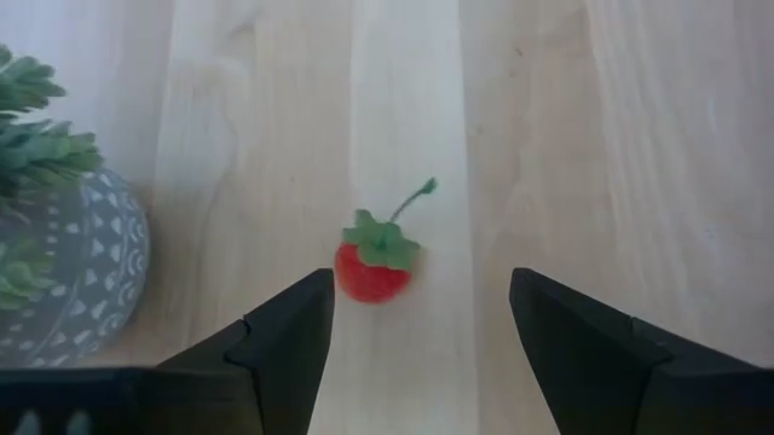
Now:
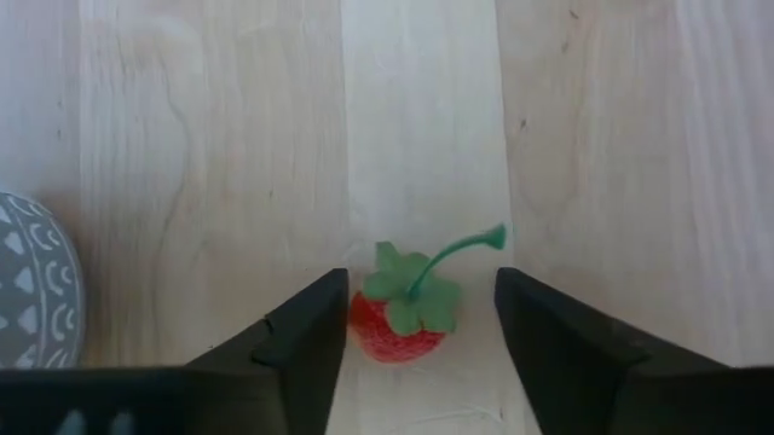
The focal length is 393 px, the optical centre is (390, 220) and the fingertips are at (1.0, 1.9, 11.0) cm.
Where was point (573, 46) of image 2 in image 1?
[518, 74]
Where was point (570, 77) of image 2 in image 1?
[514, 96]
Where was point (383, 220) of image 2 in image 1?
[372, 198]
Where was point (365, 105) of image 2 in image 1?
[363, 117]
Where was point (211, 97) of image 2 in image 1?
[254, 112]
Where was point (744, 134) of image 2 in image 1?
[643, 138]
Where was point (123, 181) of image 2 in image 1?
[186, 171]
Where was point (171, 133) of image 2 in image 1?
[223, 137]
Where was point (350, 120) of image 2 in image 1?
[351, 127]
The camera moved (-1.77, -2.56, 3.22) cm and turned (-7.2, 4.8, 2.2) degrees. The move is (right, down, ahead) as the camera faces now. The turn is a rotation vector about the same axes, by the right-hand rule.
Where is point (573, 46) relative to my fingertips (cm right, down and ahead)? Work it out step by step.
Match in image 1: (518, 74)
Lens distortion: small
Corrected for the turn = (518, 74) rotated by (7.2, -4.8, -2.2) degrees = (482, 15)
Disparity in x = 482 - 573 = -91 px
Pixels from centre = 482 - 390 = 92 px
Depth = (focal length * move right - pixels from centre * move ahead) / disparity = (393 * (-1.77) - 92 * 3.22) / (-91) = (-695.61 - 296.24) / (-91) = -991.85 / (-91) = 10.9 cm
Right of the camera = (x - centre x) * depth / focal length = (573 - 390) * 10.9 / 393 = 5.1 cm
Down from the camera = (y - centre y) * depth / focal length = (46 - 220) * 10.9 / 393 = -4.8 cm
Offset = (right, down, depth) - fingertips = (5.1, -4.8, 10.9) - (1.0, 1.9, 11.0) = (4.1, -6.7, -0.1) cm
Between the fingers? no
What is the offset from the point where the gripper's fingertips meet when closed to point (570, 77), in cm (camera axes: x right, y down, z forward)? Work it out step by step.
Match in image 1: (514, 96)
Lens distortion: small
Corrected for the turn = (514, 96) rotated by (7.2, -4.8, -2.2) degrees = (478, 38)
Disparity in x = 478 - 570 = -92 px
Pixels from centre = 478 - 390 = 88 px
Depth = (focal length * move right - pixels from centre * move ahead) / disparity = (393 * (-1.77) - 88 * 3.22) / (-92) = (-695.61 - 283.36) / (-92) = -978.97 / (-92) = 10.6 cm
Right of the camera = (x - centre x) * depth / focal length = (570 - 390) * 10.6 / 393 = 4.9 cm
Down from the camera = (y - centre y) * depth / focal length = (77 - 220) * 10.6 / 393 = -3.9 cm
Offset = (right, down, depth) - fingertips = (4.9, -3.9, 10.6) - (1.0, 1.9, 11.0) = (3.9, -5.8, -0.4) cm
Between the fingers? no
